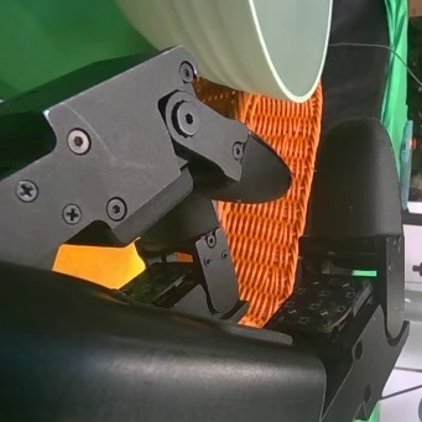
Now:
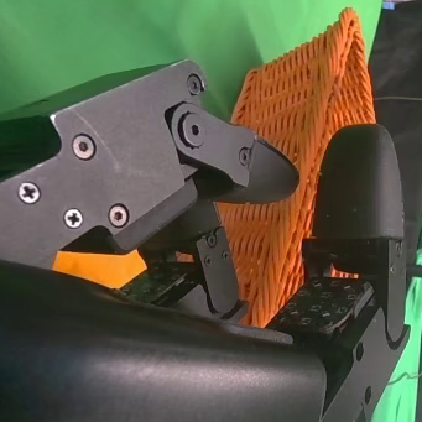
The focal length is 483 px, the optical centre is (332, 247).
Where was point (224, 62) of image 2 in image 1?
hidden
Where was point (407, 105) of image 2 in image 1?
[358, 52]
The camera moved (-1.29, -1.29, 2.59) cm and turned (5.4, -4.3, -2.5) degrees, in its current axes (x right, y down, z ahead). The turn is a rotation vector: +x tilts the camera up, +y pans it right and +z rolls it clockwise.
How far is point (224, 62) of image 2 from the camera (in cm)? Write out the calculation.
Match in image 1: hidden, so can't triangulate
Depth: about 35.8 cm
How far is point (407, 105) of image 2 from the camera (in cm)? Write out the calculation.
Match in image 1: (358, 52)
Lens distortion: small
Without the rotation = (358, 52) rotated by (-5.4, 4.3, 2.5) degrees = (400, 104)
Shift in x = 400 - 407 = -7 px, too small to triangulate
Depth: about 116.7 cm
